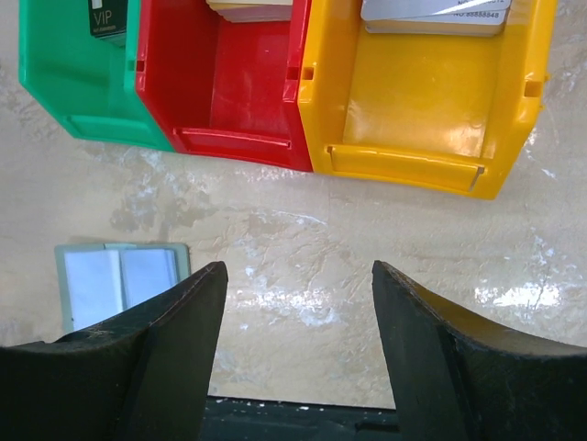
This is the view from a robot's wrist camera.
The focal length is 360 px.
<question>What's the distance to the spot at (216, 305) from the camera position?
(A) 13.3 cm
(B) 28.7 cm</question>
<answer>(A) 13.3 cm</answer>
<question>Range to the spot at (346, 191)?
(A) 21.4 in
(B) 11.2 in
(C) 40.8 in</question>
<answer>(B) 11.2 in</answer>
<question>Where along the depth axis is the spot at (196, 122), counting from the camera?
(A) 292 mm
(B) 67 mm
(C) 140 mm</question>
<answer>(A) 292 mm</answer>
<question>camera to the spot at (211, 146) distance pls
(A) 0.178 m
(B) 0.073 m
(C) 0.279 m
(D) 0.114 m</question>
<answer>(C) 0.279 m</answer>
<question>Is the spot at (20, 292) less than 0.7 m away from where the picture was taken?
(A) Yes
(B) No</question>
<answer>(A) Yes</answer>
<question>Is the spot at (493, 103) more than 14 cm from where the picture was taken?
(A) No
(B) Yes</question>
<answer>(B) Yes</answer>
